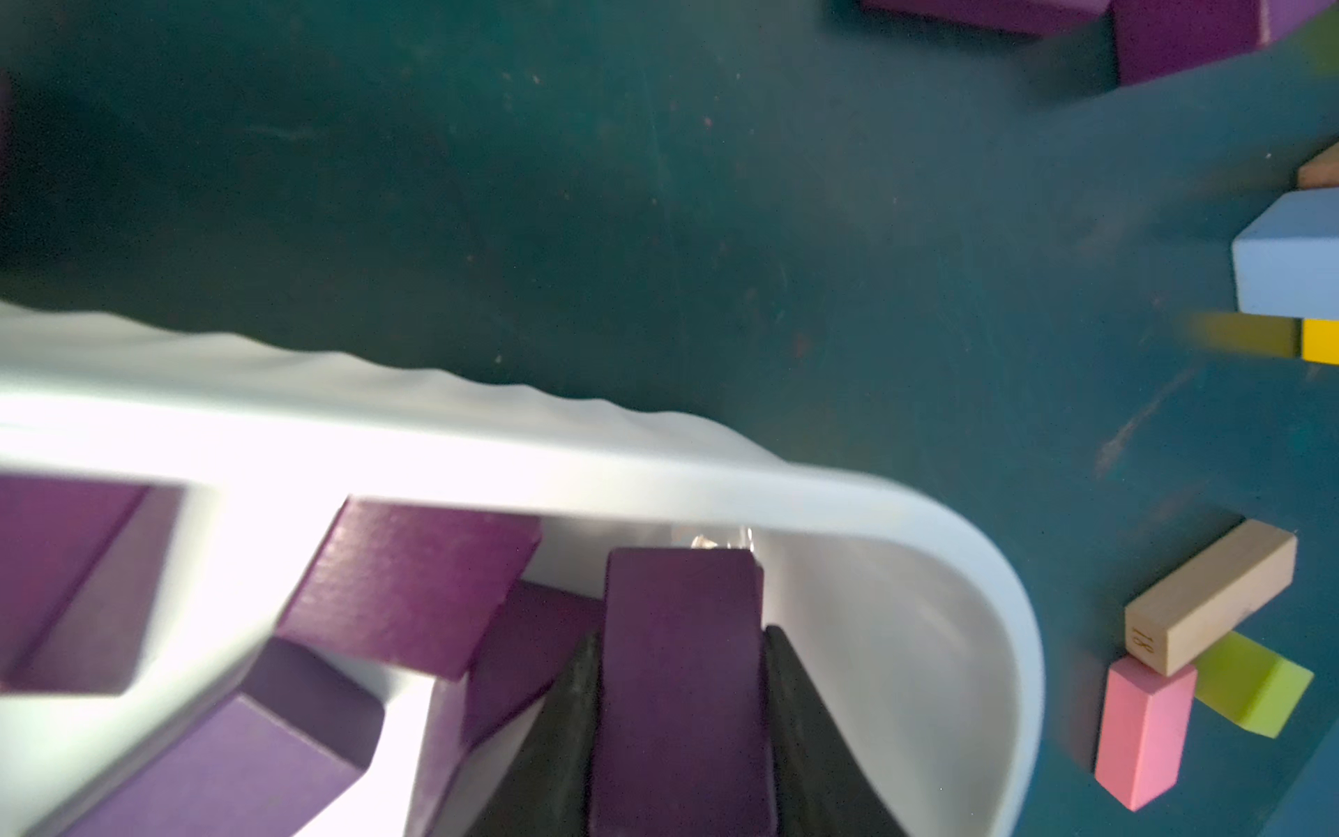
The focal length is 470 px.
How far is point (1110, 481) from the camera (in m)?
0.17
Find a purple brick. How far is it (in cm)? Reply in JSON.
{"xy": [681, 762], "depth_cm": 7.2}
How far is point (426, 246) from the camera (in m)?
0.09
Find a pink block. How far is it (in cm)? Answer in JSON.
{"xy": [1146, 716], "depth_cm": 19.0}
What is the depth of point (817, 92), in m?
0.11
